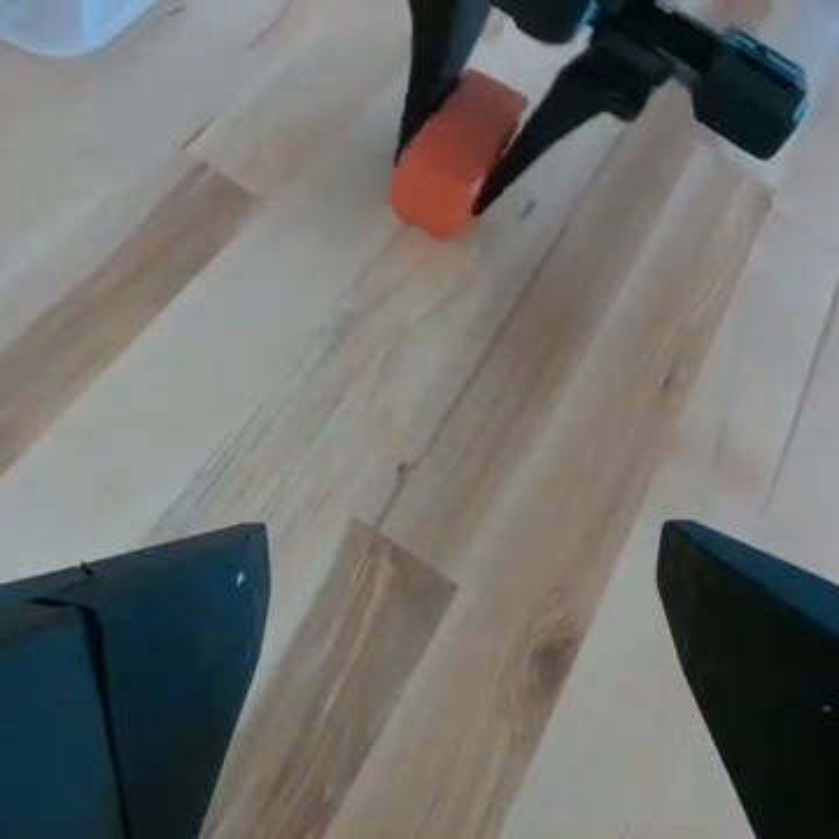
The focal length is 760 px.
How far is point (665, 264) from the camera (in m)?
0.325
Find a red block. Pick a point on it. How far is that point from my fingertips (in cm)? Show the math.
Where the fingertips would meet: pixel (469, 559), depth: about 11.0 cm
Red block: pixel (443, 171), depth: about 27.9 cm
Ahead = object depth - fingertip depth = 27.9 - 11.0 = 16.9 cm
Right of the fingertips: about 0.7 cm
Down from the fingertips: about -11.4 cm
Total distance = sqrt(ahead^2 + right^2 + down^2) = sqrt(16.9^2 + 0.7^2 + (-11.4)^2) = 20.4 cm
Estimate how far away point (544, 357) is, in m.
0.287
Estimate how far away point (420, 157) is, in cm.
28.0
